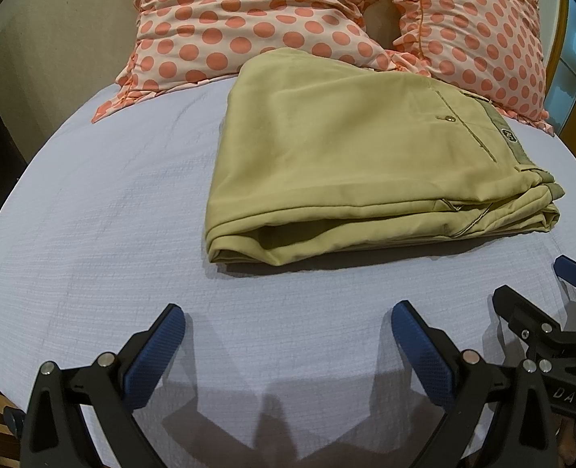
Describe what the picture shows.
A folded olive-green cloth lies on a pale sheet-like surface, with polka-dot fabric behind it and black gripper fingers at the bottom of the view.
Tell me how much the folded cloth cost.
I can't tell its price from the photo.
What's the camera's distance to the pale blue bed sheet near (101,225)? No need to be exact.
15 centimetres
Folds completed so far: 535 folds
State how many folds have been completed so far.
535 folds
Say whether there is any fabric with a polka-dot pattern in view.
Yes, there is.
